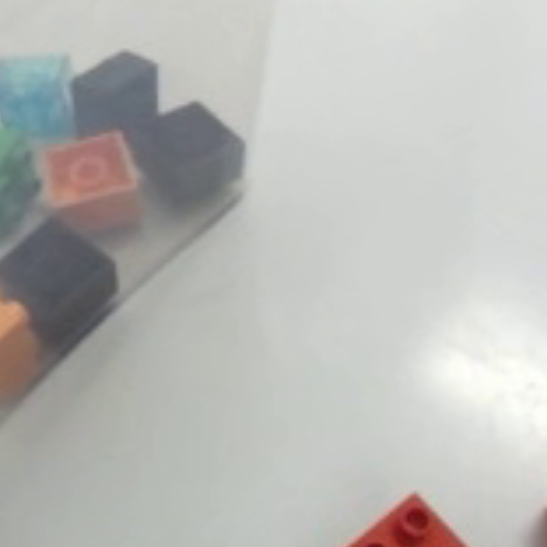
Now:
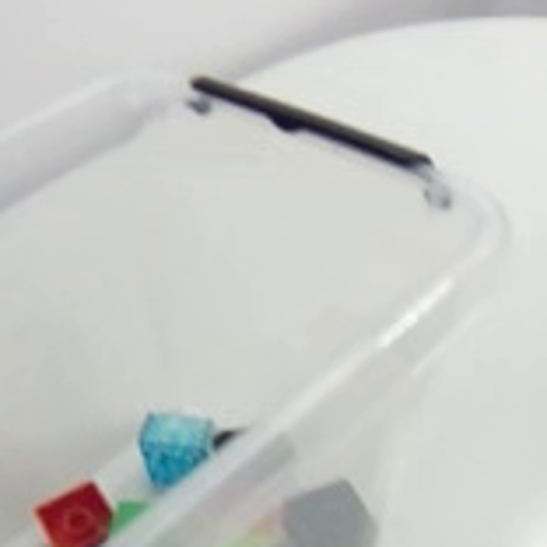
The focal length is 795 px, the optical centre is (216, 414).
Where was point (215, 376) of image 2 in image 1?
[71, 13]
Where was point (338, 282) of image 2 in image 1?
out of view
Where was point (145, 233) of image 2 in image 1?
out of view
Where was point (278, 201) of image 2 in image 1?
out of view
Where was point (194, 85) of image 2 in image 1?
out of view
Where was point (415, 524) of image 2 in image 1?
[303, 160]
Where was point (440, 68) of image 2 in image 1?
out of view
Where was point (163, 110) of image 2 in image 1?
out of view
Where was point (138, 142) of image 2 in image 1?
out of view
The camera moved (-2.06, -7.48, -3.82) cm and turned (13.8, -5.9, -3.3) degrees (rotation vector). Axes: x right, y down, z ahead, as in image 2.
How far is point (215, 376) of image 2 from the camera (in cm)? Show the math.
In image 1: (71, 13)
Lens distortion: too large to triangulate
Estimated depth ~ 39.2 cm
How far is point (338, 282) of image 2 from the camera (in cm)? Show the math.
In image 1: out of view, so can't triangulate
Estimated depth ~ 29.3 cm
